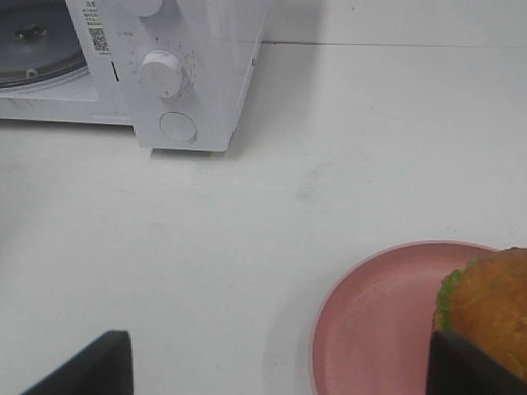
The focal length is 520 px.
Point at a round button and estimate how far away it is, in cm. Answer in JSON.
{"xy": [178, 125], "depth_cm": 51.1}
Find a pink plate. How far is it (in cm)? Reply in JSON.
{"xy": [370, 342], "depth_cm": 38.3}
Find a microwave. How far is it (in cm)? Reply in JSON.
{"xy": [159, 67], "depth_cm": 44.5}
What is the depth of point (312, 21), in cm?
73.6
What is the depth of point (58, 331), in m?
0.409
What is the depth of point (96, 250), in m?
0.465
